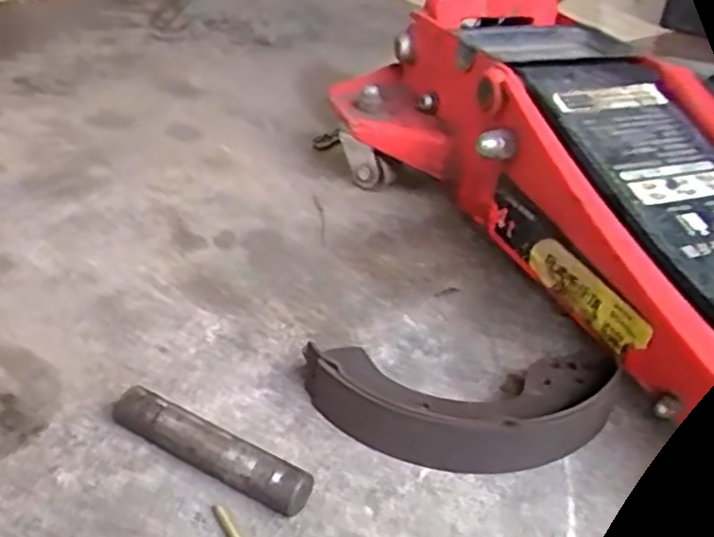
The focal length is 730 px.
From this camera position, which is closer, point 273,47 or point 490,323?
point 490,323

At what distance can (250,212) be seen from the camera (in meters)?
0.660

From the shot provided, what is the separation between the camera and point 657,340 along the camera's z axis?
0.464 metres

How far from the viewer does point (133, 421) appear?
0.428 metres

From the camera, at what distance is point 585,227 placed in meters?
0.495

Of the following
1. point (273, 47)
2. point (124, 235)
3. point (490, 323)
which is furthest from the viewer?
point (273, 47)

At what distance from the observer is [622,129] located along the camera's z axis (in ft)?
1.812

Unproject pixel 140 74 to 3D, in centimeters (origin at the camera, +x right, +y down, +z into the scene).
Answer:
(-26.8, -24.0, 90.6)

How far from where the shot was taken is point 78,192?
66.5 centimetres

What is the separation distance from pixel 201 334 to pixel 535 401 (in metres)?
0.233

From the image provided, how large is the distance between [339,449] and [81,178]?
15.68 inches

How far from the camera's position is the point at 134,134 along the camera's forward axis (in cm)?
75.6

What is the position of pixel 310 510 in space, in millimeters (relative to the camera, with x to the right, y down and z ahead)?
(-26, 133, 403)

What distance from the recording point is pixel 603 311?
512 mm

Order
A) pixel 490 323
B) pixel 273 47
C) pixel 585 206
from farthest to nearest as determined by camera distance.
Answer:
1. pixel 273 47
2. pixel 490 323
3. pixel 585 206

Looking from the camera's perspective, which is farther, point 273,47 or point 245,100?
point 273,47

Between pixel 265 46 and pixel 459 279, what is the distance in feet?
1.897

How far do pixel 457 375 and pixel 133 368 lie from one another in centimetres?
21.9

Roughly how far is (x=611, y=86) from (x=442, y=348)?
25.7 cm

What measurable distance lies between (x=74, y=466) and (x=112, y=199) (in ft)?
0.988

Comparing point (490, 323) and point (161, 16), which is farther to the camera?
point (161, 16)

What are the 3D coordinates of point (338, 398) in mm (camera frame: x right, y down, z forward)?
(-11, 78, 441)

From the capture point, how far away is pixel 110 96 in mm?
856
